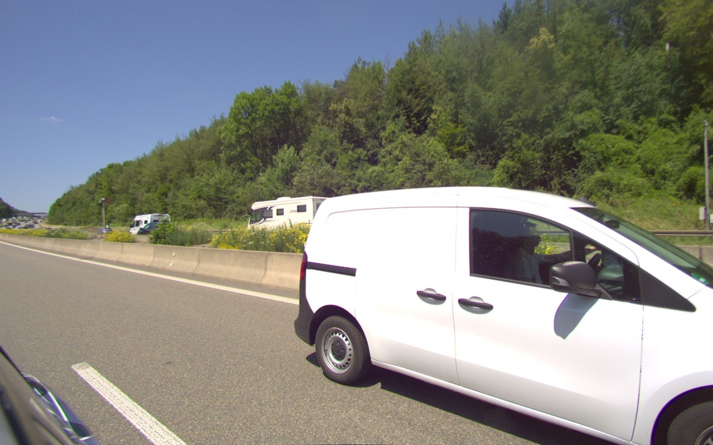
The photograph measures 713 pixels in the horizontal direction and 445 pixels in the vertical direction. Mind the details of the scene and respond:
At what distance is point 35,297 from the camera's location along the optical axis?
26.4 ft

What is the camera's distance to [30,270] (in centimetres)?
1361

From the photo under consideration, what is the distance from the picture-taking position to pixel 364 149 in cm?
5053

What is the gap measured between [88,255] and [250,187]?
130ft

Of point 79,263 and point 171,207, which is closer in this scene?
point 79,263

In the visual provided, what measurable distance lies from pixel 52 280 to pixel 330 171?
38520mm

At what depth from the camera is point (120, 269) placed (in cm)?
1366

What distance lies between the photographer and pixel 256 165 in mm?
64919

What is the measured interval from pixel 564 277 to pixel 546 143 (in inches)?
1264

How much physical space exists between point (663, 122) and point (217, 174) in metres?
64.5

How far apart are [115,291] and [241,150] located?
194 ft

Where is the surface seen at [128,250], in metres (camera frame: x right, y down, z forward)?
(-9.32, 1.20, 15.52)

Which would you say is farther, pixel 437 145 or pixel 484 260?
pixel 437 145

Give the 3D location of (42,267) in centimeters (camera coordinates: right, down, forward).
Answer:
(-1249, 180, 1497)

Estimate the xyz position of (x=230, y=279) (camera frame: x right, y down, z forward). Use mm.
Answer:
(-3220, 1515, 9855)

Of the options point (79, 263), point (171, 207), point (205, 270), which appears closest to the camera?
point (205, 270)

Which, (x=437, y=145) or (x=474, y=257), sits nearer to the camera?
(x=474, y=257)

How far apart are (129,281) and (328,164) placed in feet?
154

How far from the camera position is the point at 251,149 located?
6750 centimetres

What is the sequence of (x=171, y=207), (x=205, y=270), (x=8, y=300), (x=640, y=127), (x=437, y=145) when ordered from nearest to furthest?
(x=8, y=300) → (x=205, y=270) → (x=640, y=127) → (x=437, y=145) → (x=171, y=207)

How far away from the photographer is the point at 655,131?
28893 mm

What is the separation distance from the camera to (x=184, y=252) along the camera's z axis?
12087mm

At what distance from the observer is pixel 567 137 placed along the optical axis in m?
29.3
